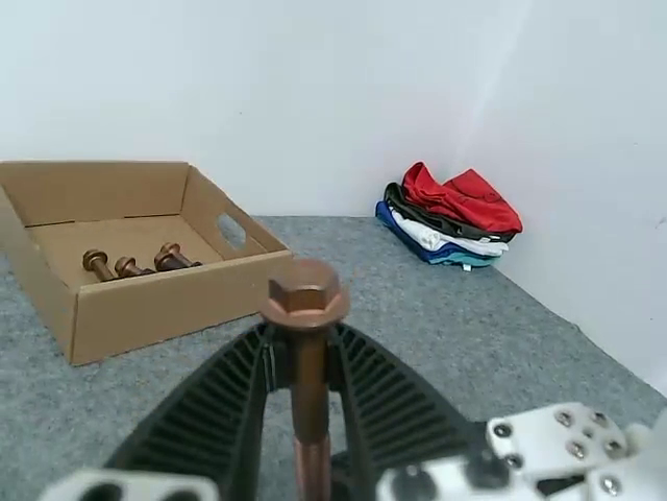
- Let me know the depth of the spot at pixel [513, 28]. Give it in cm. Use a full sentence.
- Seen from the camera, the spot at pixel [513, 28] lies at a depth of 72.5 centimeters.
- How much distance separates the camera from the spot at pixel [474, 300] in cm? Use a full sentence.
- Measured from the camera, the spot at pixel [474, 300] is 64.8 centimeters away.
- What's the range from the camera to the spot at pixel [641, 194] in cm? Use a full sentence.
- The spot at pixel [641, 194] has a depth from the camera of 60.6 centimeters.
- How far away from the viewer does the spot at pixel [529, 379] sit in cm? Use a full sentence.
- The spot at pixel [529, 379] sits 52.3 centimeters from the camera.
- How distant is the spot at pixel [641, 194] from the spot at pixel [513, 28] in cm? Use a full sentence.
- The real-world distance between the spot at pixel [513, 28] and the spot at pixel [641, 194] is approximately 31.7 centimeters.
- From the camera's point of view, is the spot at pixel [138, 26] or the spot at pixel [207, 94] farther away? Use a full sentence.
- Of the spot at pixel [207, 94] and the spot at pixel [138, 26], the one sitting further away is the spot at pixel [207, 94].
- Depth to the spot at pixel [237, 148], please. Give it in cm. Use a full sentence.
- The range from the camera to the spot at pixel [237, 148] is 56.6 centimeters.
